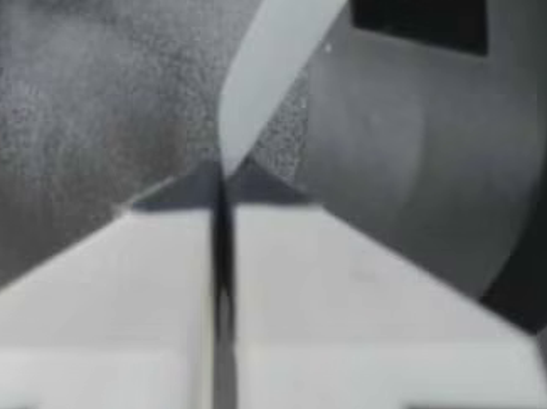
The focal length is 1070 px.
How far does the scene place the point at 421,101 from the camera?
0.576 ft

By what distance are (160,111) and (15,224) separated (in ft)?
0.36

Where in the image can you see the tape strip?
(268, 69)

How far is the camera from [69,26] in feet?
1.02

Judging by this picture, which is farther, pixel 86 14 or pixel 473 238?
pixel 86 14

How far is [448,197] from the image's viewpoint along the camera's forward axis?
0.584 ft

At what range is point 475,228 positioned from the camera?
0.579ft

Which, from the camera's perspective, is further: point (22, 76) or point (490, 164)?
point (22, 76)

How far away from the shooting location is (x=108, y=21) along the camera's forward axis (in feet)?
0.97

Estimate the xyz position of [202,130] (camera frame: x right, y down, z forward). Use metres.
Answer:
(-0.019, -0.020, 0.285)

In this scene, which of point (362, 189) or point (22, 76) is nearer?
point (362, 189)

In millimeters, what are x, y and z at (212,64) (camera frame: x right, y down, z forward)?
(-15, -36, 272)

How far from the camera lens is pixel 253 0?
253 millimetres

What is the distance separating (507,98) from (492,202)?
0.059ft

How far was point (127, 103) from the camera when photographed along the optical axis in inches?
12.01

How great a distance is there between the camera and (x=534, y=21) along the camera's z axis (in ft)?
0.51

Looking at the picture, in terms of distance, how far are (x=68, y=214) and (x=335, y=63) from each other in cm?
18.6
